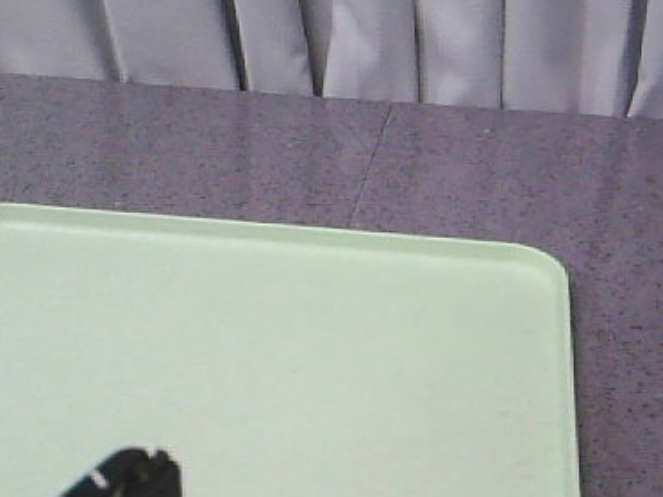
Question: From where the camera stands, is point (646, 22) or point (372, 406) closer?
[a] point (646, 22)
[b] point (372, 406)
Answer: b

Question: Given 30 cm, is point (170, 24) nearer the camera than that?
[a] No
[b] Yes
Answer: a

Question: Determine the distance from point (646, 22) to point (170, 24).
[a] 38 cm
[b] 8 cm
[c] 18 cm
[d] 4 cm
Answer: a

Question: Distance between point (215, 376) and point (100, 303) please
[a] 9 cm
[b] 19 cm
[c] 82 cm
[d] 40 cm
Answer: a

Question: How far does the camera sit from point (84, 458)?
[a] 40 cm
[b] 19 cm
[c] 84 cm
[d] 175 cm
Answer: a

